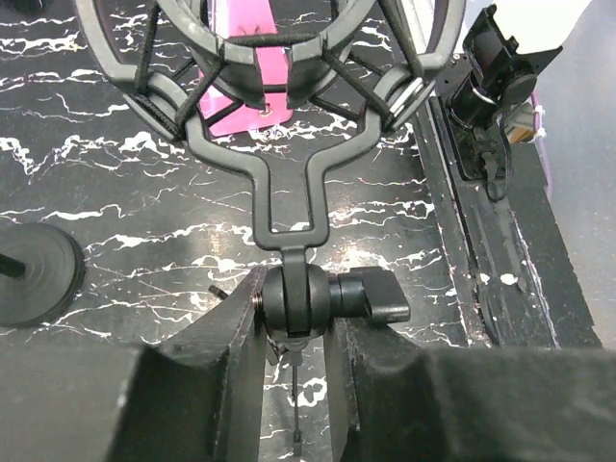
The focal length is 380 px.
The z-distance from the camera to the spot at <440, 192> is 19.0 inches.
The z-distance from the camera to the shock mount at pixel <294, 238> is 4.3 inches.
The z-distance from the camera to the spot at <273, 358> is 15.2 inches.
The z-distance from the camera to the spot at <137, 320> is 15.2 inches.
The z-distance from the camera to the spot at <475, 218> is 18.3 inches.
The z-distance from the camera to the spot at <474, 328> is 16.6 inches.
